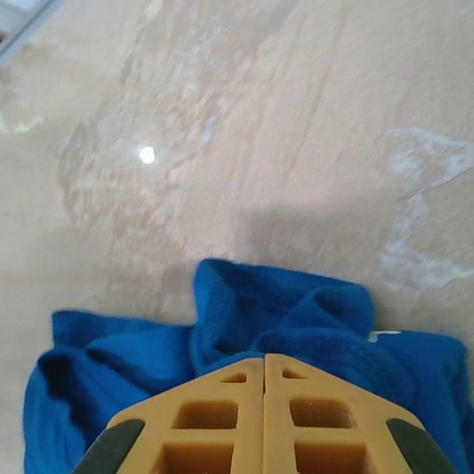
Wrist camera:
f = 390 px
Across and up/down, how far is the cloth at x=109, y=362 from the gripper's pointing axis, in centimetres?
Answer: Go 7.5 centimetres left and 6.5 centimetres down.
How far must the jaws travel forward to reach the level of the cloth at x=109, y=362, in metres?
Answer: Still 0.068 metres.
